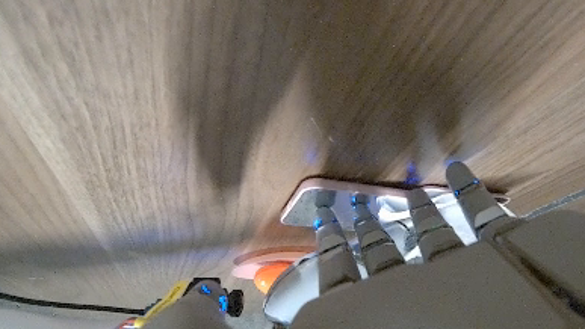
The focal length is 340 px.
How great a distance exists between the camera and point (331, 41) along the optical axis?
4.22 inches

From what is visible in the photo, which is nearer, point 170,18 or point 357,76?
point 170,18

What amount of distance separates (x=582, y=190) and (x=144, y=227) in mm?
336

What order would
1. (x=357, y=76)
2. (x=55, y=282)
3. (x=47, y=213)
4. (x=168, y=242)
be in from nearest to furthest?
(x=357, y=76), (x=47, y=213), (x=168, y=242), (x=55, y=282)

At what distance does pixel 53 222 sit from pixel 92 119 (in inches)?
4.72

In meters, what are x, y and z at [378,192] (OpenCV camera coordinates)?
(0.052, 0.015, 0.191)

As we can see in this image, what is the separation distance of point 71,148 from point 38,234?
12.2 cm

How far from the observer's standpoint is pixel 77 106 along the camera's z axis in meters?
0.13

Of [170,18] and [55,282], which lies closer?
[170,18]

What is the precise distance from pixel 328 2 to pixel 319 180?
0.339 ft

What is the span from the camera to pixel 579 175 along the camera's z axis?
0.695ft

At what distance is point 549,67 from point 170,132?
15.2 cm

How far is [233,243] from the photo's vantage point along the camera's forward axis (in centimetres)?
29.4

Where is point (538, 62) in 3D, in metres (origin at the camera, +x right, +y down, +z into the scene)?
(0.093, -0.036, 0.115)

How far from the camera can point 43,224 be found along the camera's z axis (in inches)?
8.93

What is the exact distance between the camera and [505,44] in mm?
108

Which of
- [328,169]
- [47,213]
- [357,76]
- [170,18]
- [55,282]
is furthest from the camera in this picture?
[55,282]

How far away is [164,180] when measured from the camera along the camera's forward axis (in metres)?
0.18

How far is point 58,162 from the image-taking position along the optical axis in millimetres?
164

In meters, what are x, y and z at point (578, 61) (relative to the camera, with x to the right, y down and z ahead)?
(0.110, -0.037, 0.115)

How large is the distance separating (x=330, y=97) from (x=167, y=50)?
5.6 cm

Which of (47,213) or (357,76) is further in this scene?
(47,213)

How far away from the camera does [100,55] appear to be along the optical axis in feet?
0.37
